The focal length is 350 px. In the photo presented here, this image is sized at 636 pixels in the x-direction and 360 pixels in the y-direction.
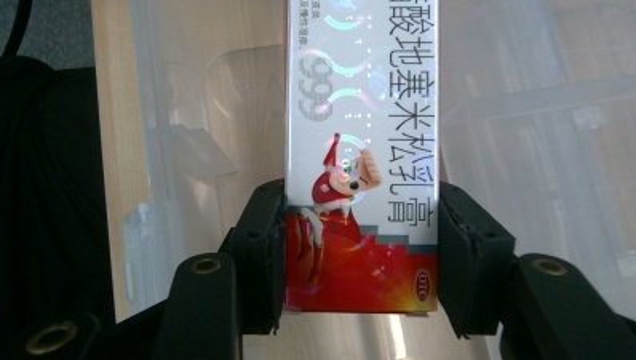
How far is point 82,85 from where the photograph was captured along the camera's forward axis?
12.82 inches

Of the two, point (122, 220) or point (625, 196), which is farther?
point (625, 196)

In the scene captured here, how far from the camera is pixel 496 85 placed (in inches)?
10.60

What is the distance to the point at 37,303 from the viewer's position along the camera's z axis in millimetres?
278

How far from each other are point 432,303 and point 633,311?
0.261 m

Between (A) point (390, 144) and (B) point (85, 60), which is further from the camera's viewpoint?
(B) point (85, 60)

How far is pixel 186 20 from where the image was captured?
260mm

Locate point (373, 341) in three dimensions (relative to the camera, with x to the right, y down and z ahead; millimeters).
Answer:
(37, 109, 232)

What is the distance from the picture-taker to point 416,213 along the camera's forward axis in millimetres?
90

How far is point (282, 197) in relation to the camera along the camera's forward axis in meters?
0.092

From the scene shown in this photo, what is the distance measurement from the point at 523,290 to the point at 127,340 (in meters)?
0.073

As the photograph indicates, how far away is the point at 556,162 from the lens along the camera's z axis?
26.0 centimetres

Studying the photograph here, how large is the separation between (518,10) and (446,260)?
290 mm

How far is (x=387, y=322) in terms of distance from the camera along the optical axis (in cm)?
23.4

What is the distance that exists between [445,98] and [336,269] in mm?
215

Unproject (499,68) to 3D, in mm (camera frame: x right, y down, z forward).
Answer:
(144, -89, 273)

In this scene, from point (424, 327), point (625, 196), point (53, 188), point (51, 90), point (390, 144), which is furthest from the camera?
point (51, 90)

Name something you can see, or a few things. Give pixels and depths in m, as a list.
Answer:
- red-and-white carton [361, 152]: 0.092 m
